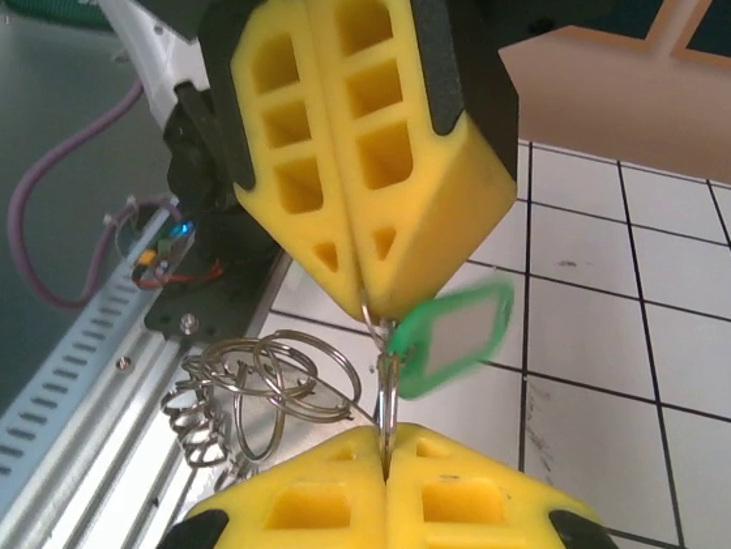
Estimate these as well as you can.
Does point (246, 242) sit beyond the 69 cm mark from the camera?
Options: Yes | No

No

